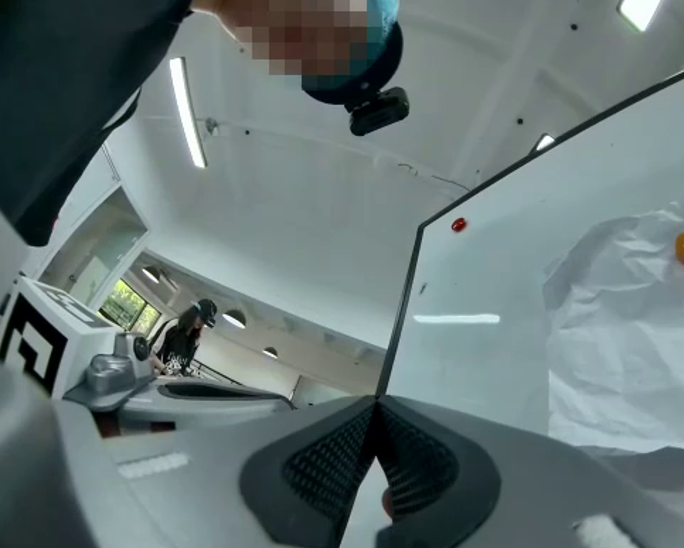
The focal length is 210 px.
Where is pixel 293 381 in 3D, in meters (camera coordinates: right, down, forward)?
(-1.424, 2.986, 5.600)

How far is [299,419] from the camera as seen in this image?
7.6 cm

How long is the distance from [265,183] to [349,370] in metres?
4.804

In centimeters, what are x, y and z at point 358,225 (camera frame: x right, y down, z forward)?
(25.2, -74.5, 326.3)

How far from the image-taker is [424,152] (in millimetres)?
2110

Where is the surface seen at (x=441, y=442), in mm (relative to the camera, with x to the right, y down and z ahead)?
(31, 57, 54)

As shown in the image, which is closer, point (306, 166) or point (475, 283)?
point (475, 283)

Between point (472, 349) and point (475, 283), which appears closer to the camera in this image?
point (472, 349)

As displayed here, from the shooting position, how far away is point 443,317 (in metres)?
0.261

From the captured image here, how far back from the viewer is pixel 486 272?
238 mm

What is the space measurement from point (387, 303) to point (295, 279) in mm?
1402

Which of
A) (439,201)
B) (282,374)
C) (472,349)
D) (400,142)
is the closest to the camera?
(472,349)

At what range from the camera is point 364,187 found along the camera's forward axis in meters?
2.739

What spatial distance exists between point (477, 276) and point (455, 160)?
2.389m

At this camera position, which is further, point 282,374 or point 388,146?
point 282,374

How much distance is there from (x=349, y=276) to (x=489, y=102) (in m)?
2.758

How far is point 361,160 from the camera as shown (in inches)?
96.99

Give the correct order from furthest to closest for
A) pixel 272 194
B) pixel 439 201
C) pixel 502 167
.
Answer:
pixel 272 194
pixel 439 201
pixel 502 167

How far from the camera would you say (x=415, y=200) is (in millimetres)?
2552

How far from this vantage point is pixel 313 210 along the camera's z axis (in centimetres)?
336.8

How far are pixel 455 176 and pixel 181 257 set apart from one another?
3856mm

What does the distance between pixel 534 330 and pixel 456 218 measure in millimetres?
296

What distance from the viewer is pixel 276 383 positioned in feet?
18.126
